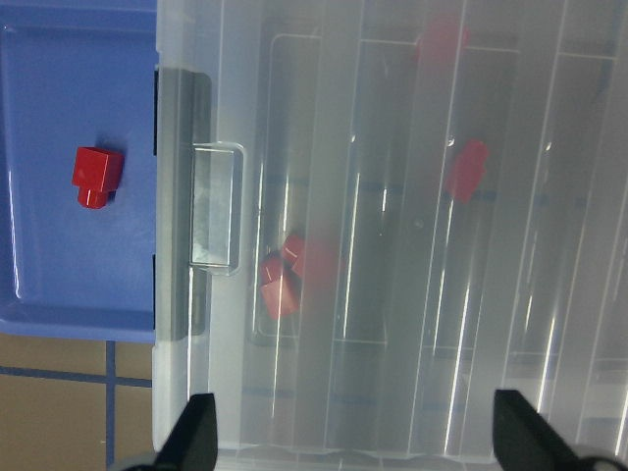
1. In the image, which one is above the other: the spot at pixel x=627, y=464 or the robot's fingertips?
The robot's fingertips
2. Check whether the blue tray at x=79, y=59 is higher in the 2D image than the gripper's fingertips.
Yes
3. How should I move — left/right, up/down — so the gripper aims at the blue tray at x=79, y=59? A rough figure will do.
Left: 0.24 m, up: 0.20 m
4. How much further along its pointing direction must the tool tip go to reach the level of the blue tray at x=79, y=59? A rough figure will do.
Around 0.30 m
